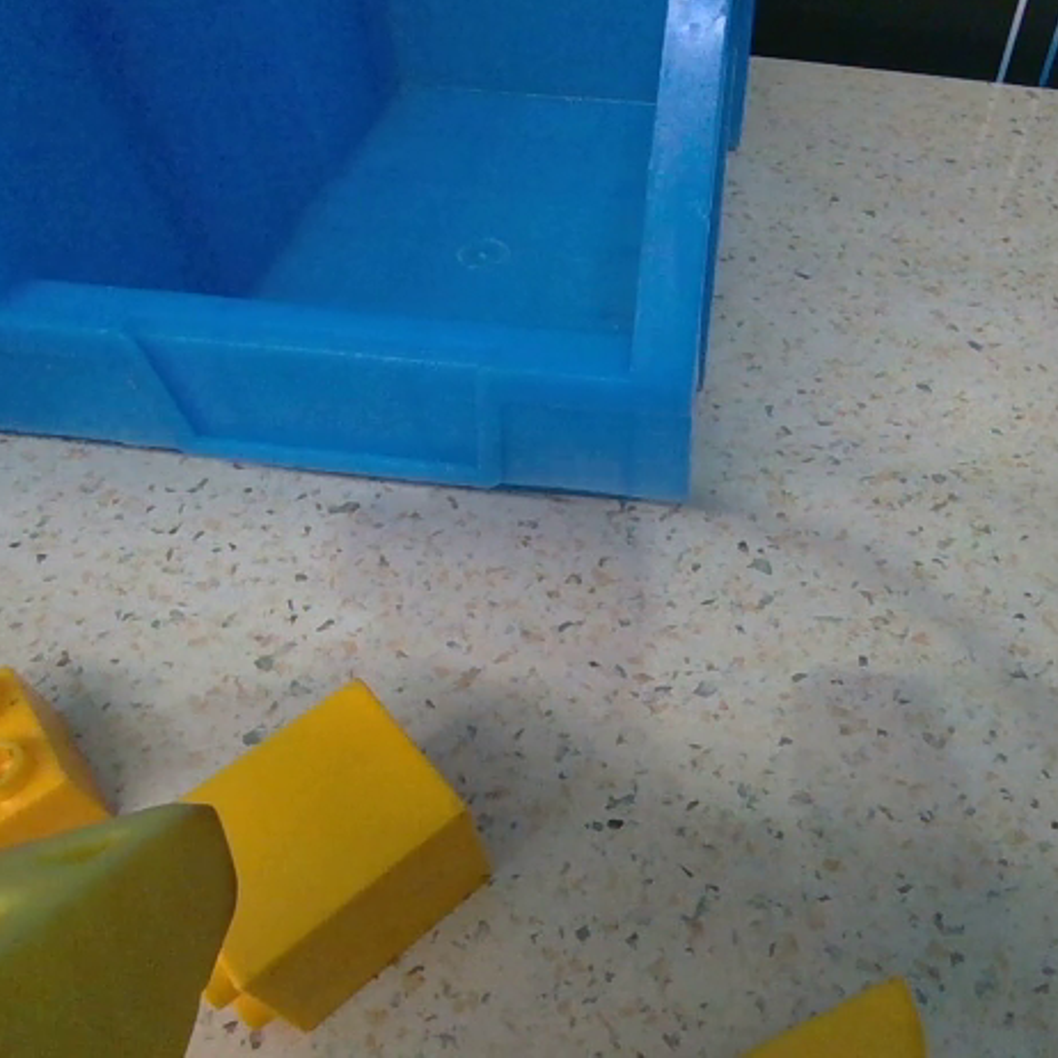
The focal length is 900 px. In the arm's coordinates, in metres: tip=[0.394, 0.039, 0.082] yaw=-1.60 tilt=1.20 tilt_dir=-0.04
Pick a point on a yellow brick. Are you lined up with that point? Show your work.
Yellow brick: pixel (358, 850)
Where the gripper would land if it went straight down: (654, 1024)
Gap right in the picture ≈ -0.045 m
Gap up in the picture ≈ 0.016 m
Picture right, in the arm's axes = (cos(yaw), sin(yaw)) = (cos(-1.60), sin(-1.60)) = (-0.029, -1.000)
Picture up, in the arm's axes = (-sin(yaw), cos(yaw)) = (1.000, -0.029)
Move = gap right × picture right + gap up × picture up = -0.045 × (-0.029, -1.000) + 0.016 × (1.000, -0.029) = (0.017, 0.045) m
Target = tip + move = (0.394, 0.039) + (0.017, 0.045) = (0.411, 0.084) m
Length of the move = √(0.017² + 0.045²) = 0.048 m
Lined up (within 0.02 m)? 0.048 ≥ 0.02, so no
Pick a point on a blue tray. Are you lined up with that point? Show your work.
Blue tray: pixel (362, 216)
Where the gripper would land if it went straight down: (654, 1024)
Gap right in the picture ≈ -0.098 m
Gap up in the picture ≈ 0.235 m
Picture right, in the arm's axes = (cos(yaw), sin(yaw)) = (cos(-1.60), sin(-1.60)) = (-0.029, -1.000)
Picture up, in the arm's axes = (-sin(yaw), cos(yaw)) = (1.000, -0.029)
Move = gap right × picture right + gap up × picture up = -0.098 × (-0.029, -1.000) + 0.235 × (1.000, -0.029) = (0.238, 0.091) m
Target = tip + move = (0.394, 0.039) + (0.238, 0.091) = (0.632, 0.130) m
Length of the move = √(0.238² + 0.091²) = 0.255 m
Lined up (within 0.02 m)? 0.255 ≥ 0.02, so no
